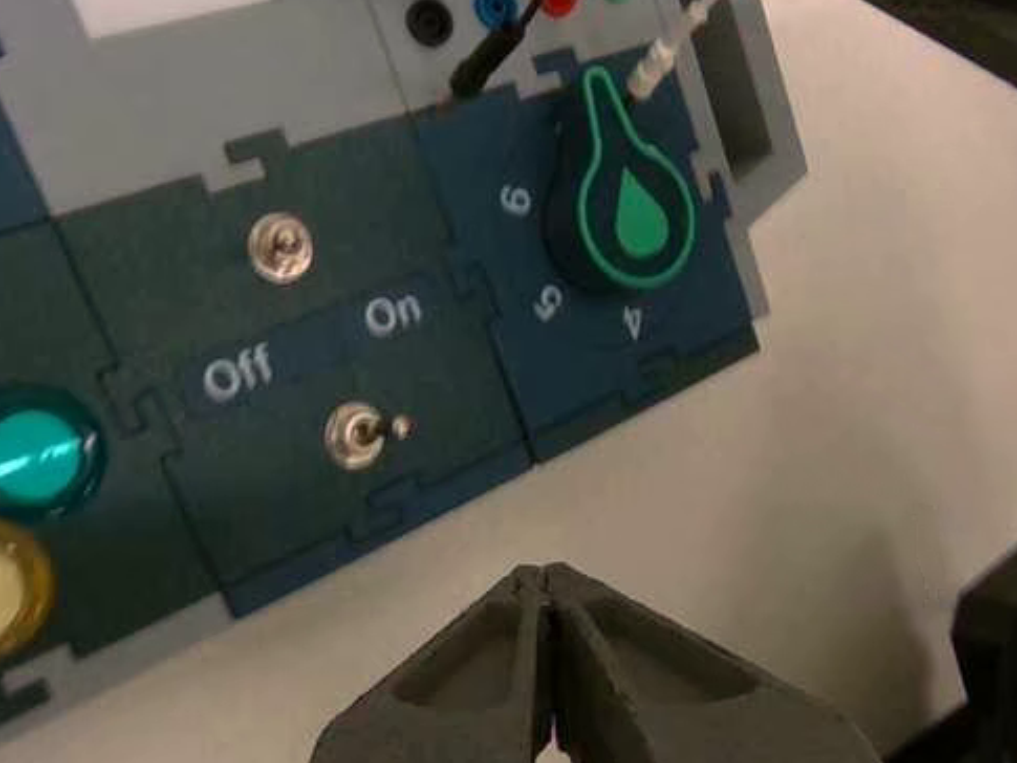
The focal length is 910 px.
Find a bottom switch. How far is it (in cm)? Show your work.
Pixel: (355, 434)
Edges: (354, 471), (374, 407)
Size in the image = sqrt((374 - 354)^2 + (471 - 407)^2) = 67 px
Physical size ≈ 1.8 cm
Depth = focal length * physical size / size in the image = 910 * 1.8 / 67 = 24.4 cm
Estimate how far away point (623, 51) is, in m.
0.287
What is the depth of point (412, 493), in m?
0.257
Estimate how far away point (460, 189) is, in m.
0.262
